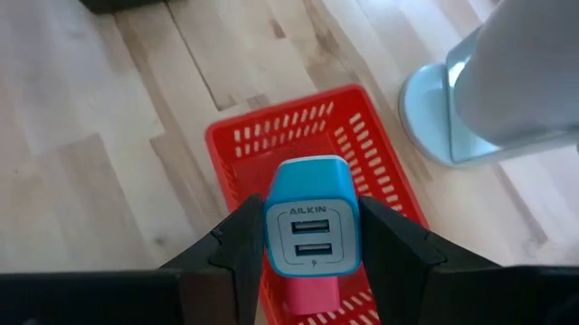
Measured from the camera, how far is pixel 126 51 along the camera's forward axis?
23.8 cm

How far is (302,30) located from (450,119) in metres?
0.16

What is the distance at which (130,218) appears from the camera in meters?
0.21

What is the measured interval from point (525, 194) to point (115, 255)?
0.35 meters

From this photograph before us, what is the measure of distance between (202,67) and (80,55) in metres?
0.09

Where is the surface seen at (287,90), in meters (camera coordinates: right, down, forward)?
(-0.001, -0.060, 0.257)

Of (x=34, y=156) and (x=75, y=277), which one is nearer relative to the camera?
(x=75, y=277)

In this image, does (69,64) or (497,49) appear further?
(69,64)

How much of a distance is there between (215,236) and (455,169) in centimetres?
26.1

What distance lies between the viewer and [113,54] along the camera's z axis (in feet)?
0.77

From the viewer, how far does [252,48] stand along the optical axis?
262 millimetres

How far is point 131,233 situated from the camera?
206 millimetres

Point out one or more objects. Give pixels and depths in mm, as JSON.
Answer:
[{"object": "red basket", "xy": [272, 135], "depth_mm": 217}]

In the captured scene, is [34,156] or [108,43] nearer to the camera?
[34,156]

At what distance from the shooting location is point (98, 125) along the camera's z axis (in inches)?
8.66

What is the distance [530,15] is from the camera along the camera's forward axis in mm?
142

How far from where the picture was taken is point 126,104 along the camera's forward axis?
8.98 inches

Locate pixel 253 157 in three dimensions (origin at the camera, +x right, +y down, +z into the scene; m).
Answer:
(-0.027, -0.002, 0.233)
